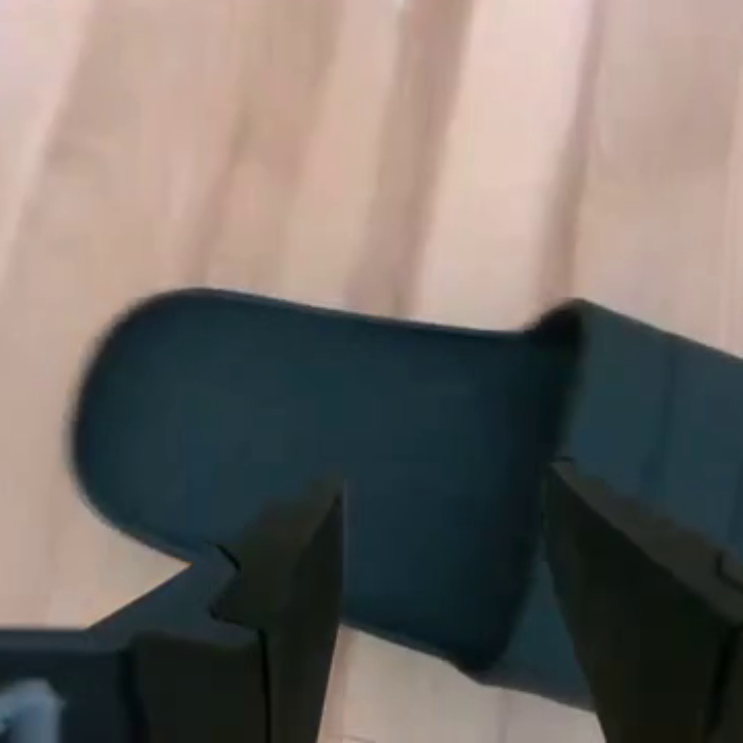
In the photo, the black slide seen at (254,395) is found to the left of the gripper.
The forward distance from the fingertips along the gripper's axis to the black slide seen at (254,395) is 0.08 m.
